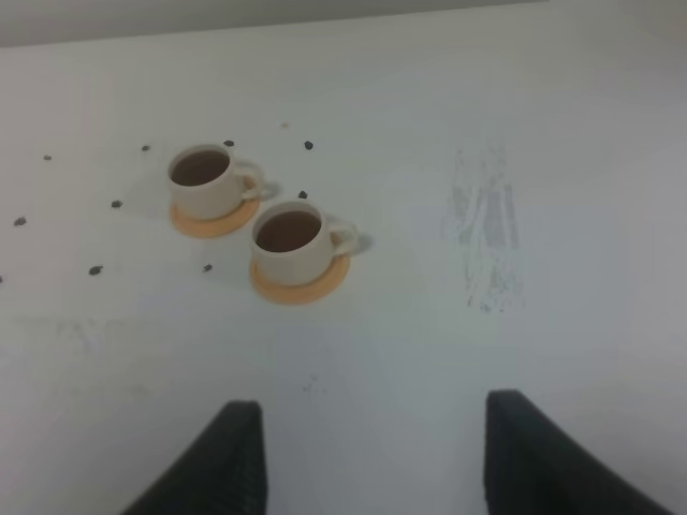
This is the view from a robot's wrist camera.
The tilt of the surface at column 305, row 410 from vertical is 90 degrees.
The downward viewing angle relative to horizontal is 48 degrees.
